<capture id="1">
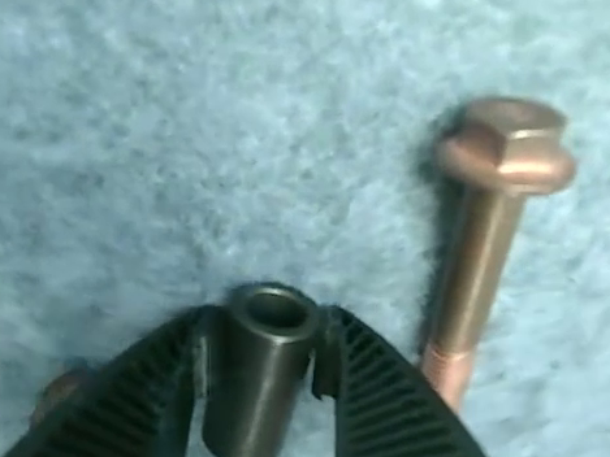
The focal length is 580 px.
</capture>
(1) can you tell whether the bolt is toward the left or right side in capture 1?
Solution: Right.
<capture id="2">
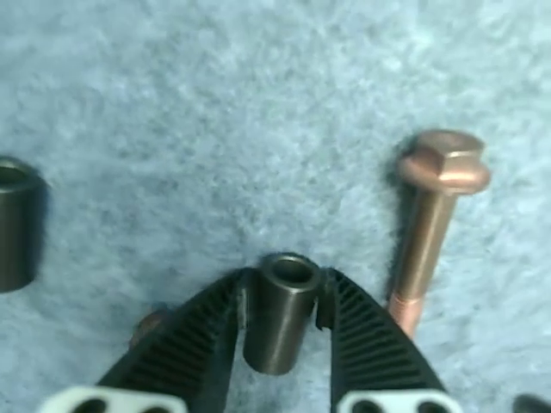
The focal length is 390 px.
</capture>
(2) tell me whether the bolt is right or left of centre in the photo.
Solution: Right.
